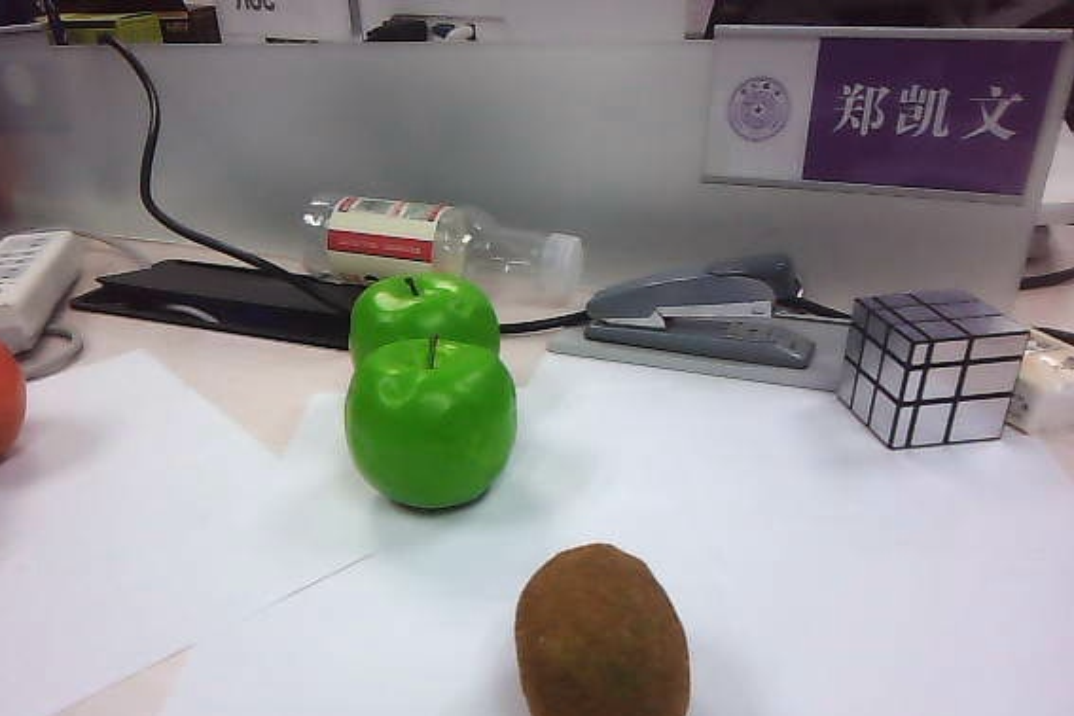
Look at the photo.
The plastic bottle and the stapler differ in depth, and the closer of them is the stapler.
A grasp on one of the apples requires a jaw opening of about 0.08 m.
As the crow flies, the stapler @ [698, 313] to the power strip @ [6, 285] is 0.45 m.
